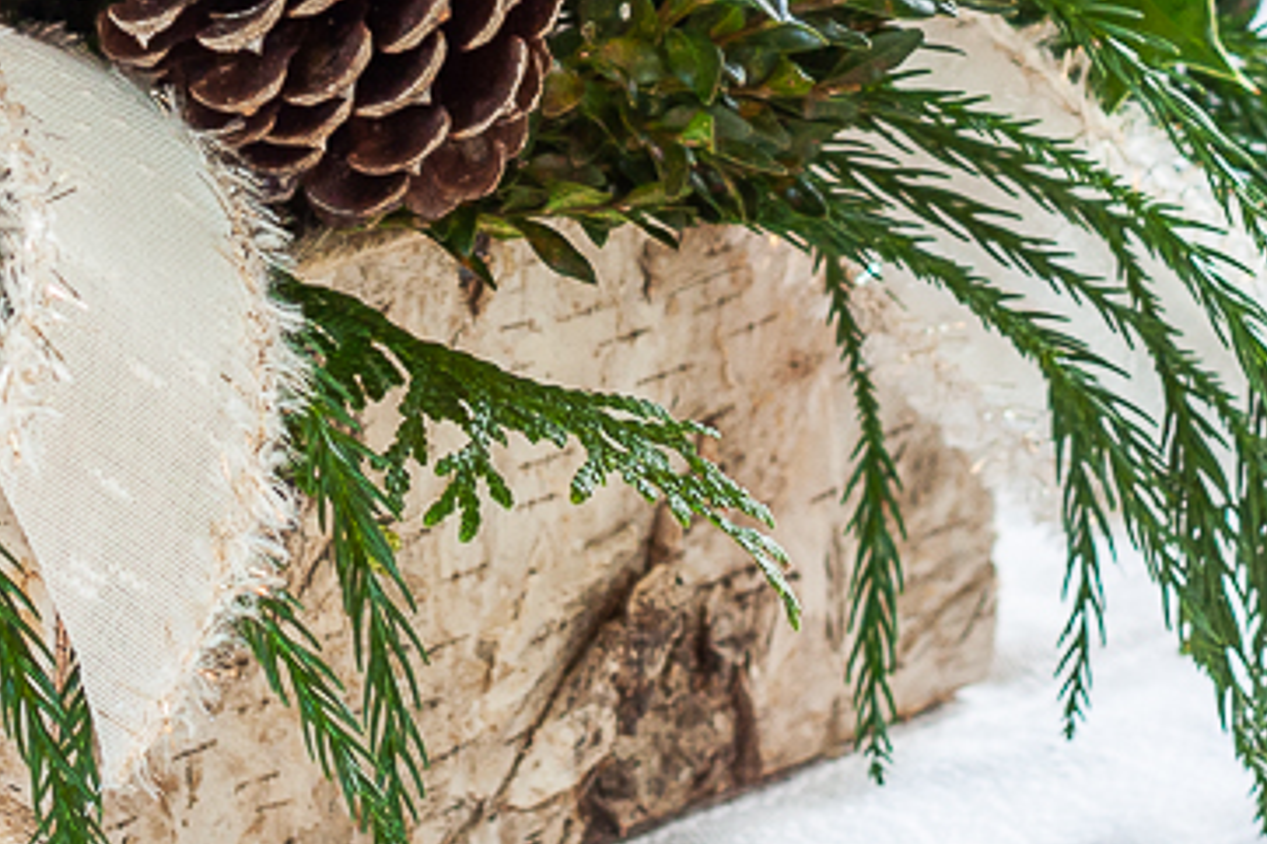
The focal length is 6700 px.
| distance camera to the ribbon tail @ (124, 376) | 1.069 m. |
